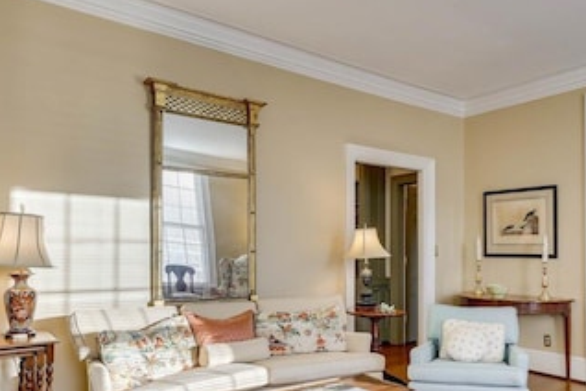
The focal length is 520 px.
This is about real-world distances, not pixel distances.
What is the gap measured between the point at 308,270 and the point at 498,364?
74.2 inches

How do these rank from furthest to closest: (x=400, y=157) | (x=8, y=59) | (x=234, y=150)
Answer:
(x=400, y=157) > (x=234, y=150) > (x=8, y=59)

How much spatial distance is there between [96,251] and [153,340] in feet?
2.67

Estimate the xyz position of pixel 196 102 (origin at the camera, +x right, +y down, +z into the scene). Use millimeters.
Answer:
(-662, -660, 4151)

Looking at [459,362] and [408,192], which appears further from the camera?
[408,192]

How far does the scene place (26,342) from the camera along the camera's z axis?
300 centimetres

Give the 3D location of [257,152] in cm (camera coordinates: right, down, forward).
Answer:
(-25, -33, 437)

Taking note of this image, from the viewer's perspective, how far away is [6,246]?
3096 mm

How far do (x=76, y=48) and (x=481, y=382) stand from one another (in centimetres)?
334

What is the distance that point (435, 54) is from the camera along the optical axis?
447 centimetres

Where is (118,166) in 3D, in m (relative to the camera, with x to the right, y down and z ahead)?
(-1.12, -0.17, 3.84)

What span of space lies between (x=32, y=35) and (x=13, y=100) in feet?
1.38

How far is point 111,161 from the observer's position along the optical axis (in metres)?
3.82

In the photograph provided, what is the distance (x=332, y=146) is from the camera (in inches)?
188

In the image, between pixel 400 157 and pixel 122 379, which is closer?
pixel 122 379

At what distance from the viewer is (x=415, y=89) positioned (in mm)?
5327

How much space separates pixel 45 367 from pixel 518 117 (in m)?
4.53

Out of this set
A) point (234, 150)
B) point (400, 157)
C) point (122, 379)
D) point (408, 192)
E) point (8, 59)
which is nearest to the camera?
point (122, 379)

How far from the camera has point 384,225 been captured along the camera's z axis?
661 centimetres

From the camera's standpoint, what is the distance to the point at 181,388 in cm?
292

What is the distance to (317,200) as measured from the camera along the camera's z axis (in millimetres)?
4636

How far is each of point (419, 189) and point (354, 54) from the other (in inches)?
65.4

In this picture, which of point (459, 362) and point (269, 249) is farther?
point (269, 249)
